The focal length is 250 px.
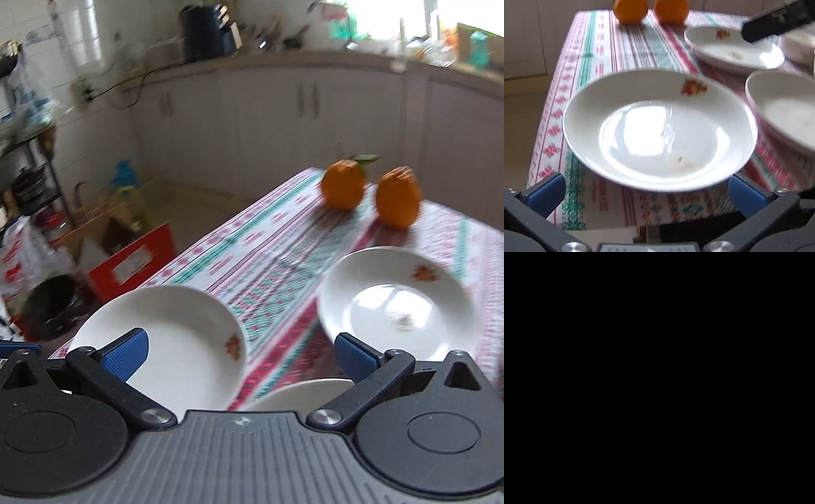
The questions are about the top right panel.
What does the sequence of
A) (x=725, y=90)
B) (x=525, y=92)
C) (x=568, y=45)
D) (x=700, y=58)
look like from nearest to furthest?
(x=725, y=90), (x=700, y=58), (x=568, y=45), (x=525, y=92)

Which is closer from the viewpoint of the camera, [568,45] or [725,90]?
[725,90]

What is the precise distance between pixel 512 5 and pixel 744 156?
1.209 m

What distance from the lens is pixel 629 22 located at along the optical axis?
52.1 centimetres

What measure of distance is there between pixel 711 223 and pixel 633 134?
0.375ft

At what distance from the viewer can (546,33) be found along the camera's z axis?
107.7 cm

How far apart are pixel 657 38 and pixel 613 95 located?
0.241m

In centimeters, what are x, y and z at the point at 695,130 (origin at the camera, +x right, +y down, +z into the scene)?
(3.8, 0.5, 26.3)

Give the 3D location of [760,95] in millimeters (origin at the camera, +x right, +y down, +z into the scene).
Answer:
(133, -39, 310)

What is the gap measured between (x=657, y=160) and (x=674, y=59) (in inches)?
8.91

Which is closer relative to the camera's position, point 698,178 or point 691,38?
point 698,178

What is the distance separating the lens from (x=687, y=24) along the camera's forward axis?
1.853 ft

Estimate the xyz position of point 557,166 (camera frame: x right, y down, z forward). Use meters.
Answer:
(-0.091, 0.037, 0.211)

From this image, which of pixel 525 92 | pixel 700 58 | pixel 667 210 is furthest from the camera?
pixel 525 92

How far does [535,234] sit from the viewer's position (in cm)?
6.5

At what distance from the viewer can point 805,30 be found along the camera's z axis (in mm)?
983

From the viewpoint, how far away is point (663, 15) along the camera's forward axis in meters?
0.527

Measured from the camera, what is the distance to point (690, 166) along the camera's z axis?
0.724ft

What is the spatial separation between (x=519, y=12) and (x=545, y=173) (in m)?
1.109

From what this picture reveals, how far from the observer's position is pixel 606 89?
27.3 centimetres

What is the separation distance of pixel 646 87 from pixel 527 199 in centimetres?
22.1

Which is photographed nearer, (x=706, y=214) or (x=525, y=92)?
(x=706, y=214)

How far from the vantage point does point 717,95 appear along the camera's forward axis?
28.1 centimetres
